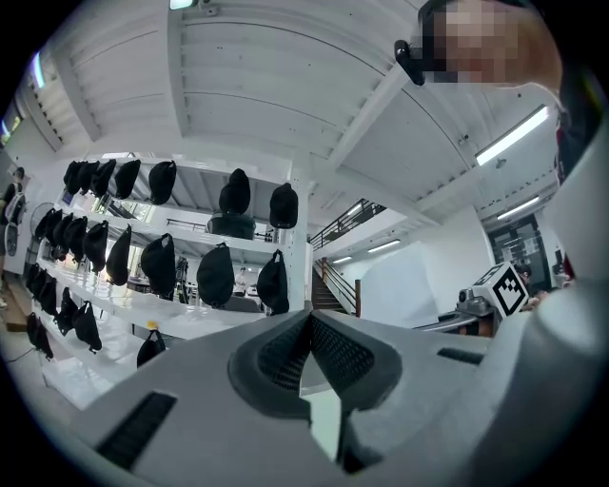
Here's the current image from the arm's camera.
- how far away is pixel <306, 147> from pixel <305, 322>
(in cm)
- 193.4 cm
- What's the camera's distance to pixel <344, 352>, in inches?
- 2.5 in
